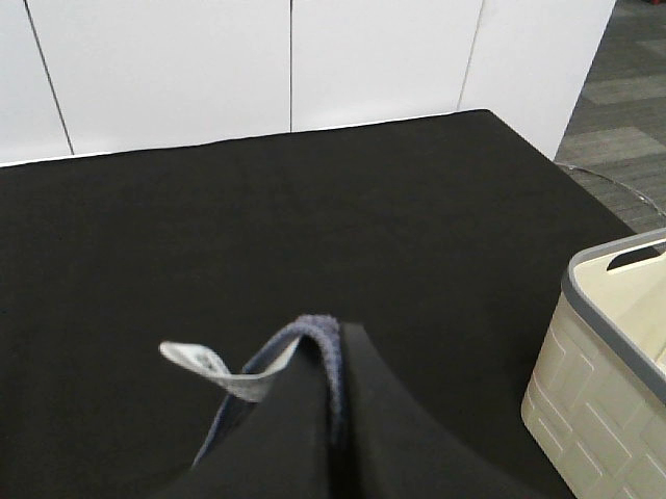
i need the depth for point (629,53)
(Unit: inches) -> 138.7
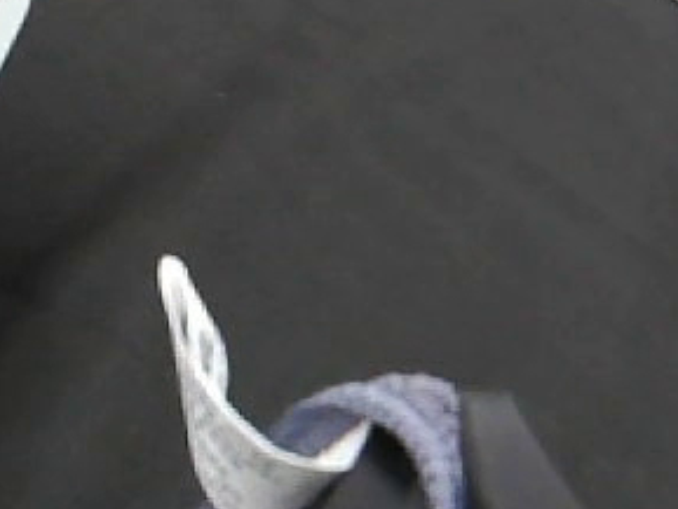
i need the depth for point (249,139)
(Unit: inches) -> 26.5
